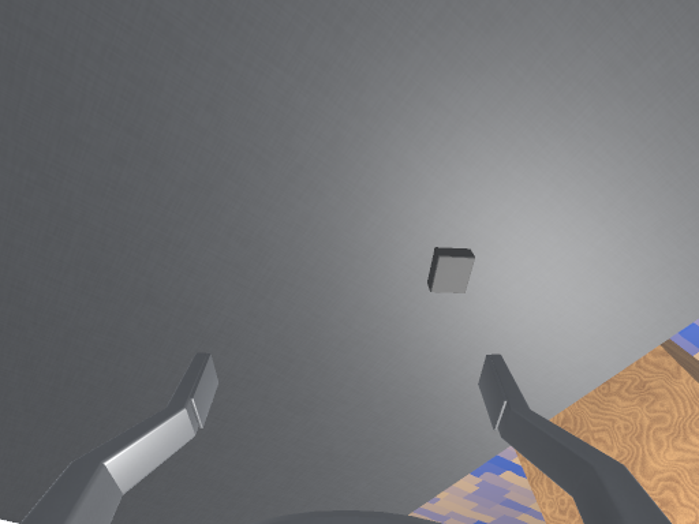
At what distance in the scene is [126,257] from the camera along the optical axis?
0.810 ft

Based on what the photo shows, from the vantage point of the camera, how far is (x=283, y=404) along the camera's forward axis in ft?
1.075

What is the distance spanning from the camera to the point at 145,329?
0.915 feet

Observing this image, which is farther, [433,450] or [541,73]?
[433,450]

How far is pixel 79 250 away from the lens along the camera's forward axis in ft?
0.797

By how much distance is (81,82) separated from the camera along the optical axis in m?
0.193

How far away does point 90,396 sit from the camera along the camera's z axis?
1.029 ft

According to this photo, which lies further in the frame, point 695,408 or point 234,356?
point 695,408

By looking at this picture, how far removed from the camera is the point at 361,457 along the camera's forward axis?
0.373m

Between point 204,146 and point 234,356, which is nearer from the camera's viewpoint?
point 204,146

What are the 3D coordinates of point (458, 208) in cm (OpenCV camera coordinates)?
(6.6, -3.3, 23.7)

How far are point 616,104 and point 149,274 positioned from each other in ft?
0.959

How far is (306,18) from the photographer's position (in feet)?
0.599

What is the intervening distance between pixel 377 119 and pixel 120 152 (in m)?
0.140

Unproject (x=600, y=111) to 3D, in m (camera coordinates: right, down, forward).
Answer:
(0.135, -0.081, 0.210)

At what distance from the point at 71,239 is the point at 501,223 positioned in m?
0.266

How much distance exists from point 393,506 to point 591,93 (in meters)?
0.425
